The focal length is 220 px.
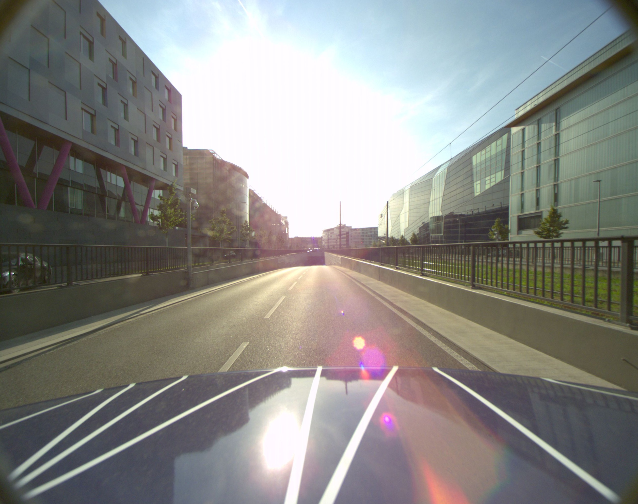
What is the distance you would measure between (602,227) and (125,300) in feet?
149

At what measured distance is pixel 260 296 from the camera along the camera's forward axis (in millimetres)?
9093

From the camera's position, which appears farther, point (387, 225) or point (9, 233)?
point (387, 225)

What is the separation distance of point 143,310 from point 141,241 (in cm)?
2874

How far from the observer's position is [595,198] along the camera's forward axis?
27.9 m

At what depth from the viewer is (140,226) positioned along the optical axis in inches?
1150

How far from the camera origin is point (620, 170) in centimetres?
2561

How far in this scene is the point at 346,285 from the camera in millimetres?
11774

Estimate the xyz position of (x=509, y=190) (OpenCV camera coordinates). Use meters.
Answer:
(34.13, -11.53, 40.39)

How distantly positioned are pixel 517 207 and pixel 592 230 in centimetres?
1194

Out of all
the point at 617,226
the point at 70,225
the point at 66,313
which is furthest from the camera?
the point at 617,226

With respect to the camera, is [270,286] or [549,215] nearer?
[270,286]

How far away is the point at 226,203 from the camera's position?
55.1m

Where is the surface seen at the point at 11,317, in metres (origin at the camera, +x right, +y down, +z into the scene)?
(-5.88, 1.19, 4.26)

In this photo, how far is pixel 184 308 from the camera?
287 inches

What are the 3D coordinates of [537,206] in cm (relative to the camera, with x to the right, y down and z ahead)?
(3431, -757, 3534)

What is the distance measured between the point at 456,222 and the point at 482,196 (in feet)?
33.0

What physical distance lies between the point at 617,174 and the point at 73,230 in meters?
58.4

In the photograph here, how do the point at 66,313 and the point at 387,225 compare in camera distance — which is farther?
the point at 387,225

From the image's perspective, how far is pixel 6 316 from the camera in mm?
4215

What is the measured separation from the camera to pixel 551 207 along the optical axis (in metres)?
27.9

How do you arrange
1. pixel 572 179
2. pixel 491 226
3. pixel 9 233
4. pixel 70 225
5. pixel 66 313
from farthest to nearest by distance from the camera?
pixel 491 226 > pixel 572 179 > pixel 70 225 > pixel 9 233 > pixel 66 313

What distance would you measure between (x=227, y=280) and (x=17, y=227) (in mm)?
18090
